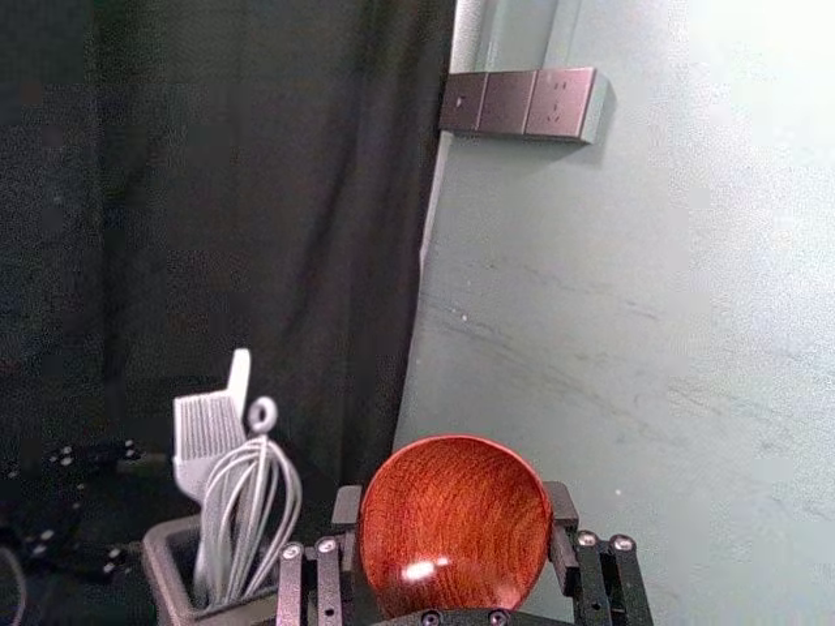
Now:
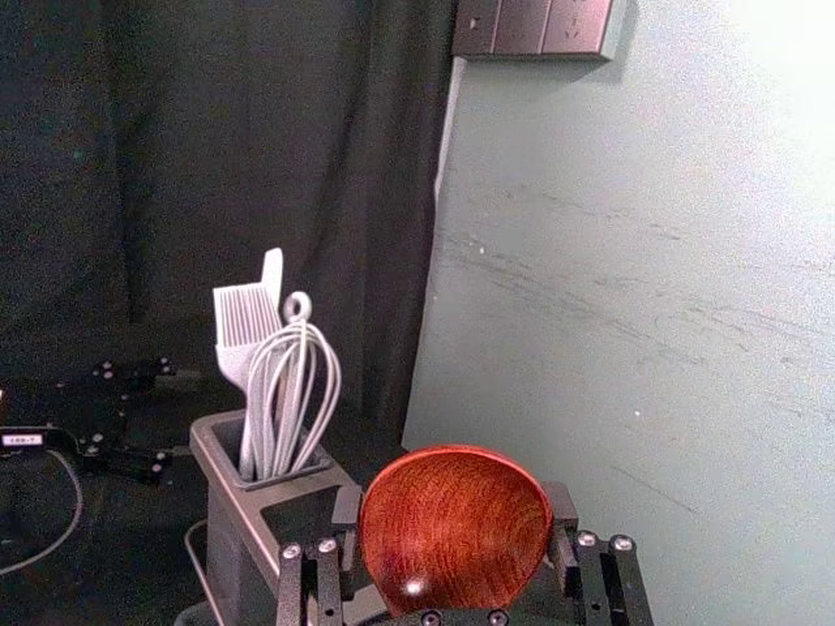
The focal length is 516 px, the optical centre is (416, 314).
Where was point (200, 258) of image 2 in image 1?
[180, 320]
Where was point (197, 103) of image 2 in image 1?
[186, 170]
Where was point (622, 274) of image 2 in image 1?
[603, 350]
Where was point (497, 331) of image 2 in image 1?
[479, 400]
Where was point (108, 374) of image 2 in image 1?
[67, 460]
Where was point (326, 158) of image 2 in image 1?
[313, 223]
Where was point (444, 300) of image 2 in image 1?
[426, 365]
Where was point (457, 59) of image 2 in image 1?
[444, 133]
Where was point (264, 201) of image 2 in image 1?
[248, 264]
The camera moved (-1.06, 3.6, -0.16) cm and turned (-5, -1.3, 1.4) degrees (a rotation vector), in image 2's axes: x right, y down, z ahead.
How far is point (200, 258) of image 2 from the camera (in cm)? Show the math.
Match in image 1: (180, 320)
Lens distortion: small
Corrected for the turn = (180, 320) rotated by (5, 1.3, -1.4) degrees = (193, 281)
Disparity in y = 281 - 258 = 23 px
Pixels from centre = 281 - 314 = -33 px
Depth = (focal length × move down - pixels from centre × move ahead) / disparity = (516 × 3.6 - (-33) × (-0.16)) / 23 = (1857.6 - 5.28) / 23 = 1852.32 / 23 = 80.5 cm
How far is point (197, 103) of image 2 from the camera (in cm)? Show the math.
Match in image 1: (186, 170)
Lens distortion: small
Corrected for the turn = (186, 170) rotated by (5, 1.3, -1.4) degrees = (190, 128)
Disparity in y = 128 - 103 = 25 px
Pixels from centre = 128 - 314 = -186 px
Depth = (focal length × move down - pixels from centre × move ahead) / disparity = (516 × 3.6 - (-186) × (-0.16)) / 25 = (1857.6 - 29.76) / 25 = 1827.84 / 25 = 73.1 cm
